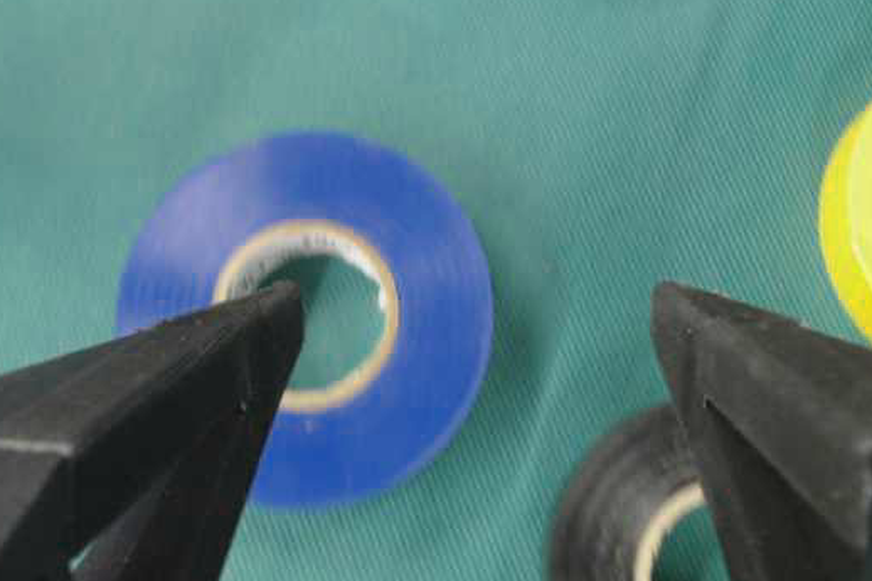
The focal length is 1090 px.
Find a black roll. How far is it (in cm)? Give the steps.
Pixel: (623, 558)
Edge pixels: (563, 494), (667, 533)
Size in pixels = sqrt((667 - 563)**2 + (533 - 494)**2) = 111 px
Physical size ~ 2.1 cm
Distance = focal length * physical size / size in pixels = 1090 * 2.1 / 111 = 20.6 cm
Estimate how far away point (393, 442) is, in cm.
20.8
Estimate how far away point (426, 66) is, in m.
0.240
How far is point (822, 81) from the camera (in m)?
0.242
